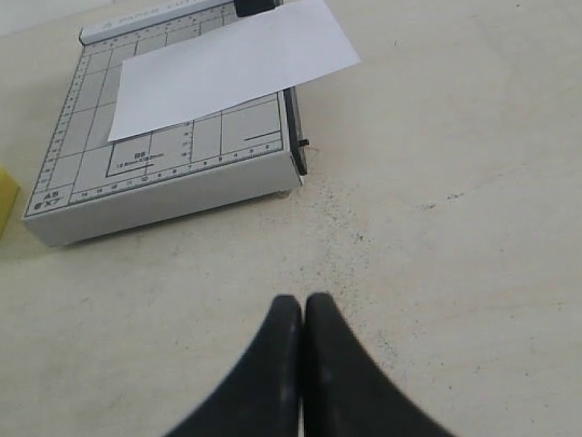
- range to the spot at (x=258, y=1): 420 millimeters
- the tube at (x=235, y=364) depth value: no tube in view
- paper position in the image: (x=231, y=63)
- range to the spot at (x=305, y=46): 382 millimeters
